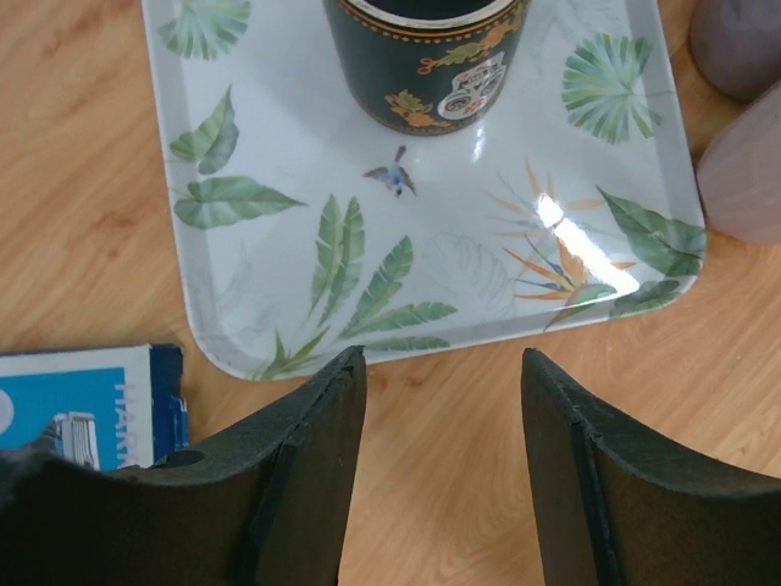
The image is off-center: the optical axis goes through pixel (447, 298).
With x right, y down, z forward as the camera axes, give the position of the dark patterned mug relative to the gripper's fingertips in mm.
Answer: [-8, -122, 72]
